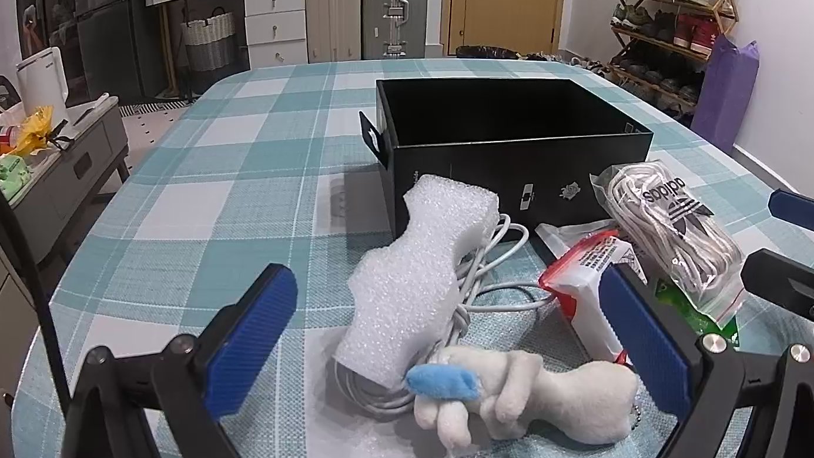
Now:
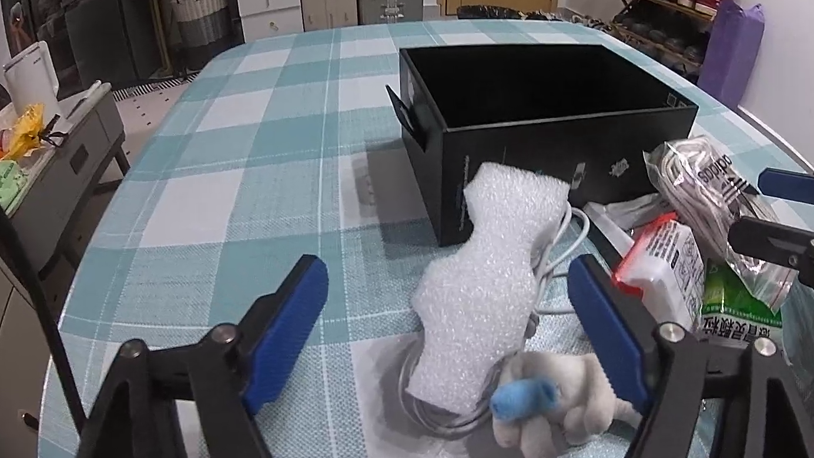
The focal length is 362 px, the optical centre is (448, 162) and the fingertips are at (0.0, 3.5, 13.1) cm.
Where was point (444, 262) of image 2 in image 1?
[377, 252]
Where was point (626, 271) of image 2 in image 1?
[554, 278]
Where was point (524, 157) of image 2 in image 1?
[471, 175]
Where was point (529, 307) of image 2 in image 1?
[447, 296]
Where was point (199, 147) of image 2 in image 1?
[196, 160]
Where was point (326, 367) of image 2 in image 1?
[281, 348]
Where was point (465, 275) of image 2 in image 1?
[394, 263]
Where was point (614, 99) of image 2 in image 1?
[572, 127]
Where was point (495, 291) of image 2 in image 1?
[416, 278]
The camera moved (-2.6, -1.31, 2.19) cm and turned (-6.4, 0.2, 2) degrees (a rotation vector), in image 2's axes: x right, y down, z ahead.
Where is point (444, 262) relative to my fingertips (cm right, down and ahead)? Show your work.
In image 1: (377, 252)
Lens distortion: small
With the camera's turn undone = (377, 252) rotated by (6.4, -0.2, -2) degrees = (380, 212)
Disparity in x = 380 - 444 = -64 px
Pixels from centre = 380 - 448 = -68 px
Depth = (focal length * move right - pixels from centre * move ahead) / disparity = (362 * (-2.6) - (-68) * 2.19) / (-64) = (-941.2 - (-148.92)) / (-64) = -792.28 / (-64) = 12.4 cm
Right of the camera = (x - centre x) * depth / focal length = (444 - 448) * 12.4 / 362 = -0.1 cm
Down from the camera = (y - centre y) * depth / focal length = (262 - 162) * 12.4 / 362 = 3.4 cm
Offset = (right, down, depth) - fingertips = (-0.1, 3.4, 12.4) - (0.0, 3.5, 13.1) = (-0.1, -0.1, -0.7) cm
Between the fingers? yes
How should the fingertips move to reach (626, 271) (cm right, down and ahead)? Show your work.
In image 1: (554, 278)
Lens distortion: too large to triangulate
Estimated depth ~ 13.3 cm
Right of the camera ~ 7.4 cm
Down from the camera ~ 4.6 cm
Offset = (right, down, depth) - fingertips = (7.4, 4.6, 13.3) - (0.0, 3.5, 13.1) = (7.4, 1.1, 0.2) cm
Between the fingers? no
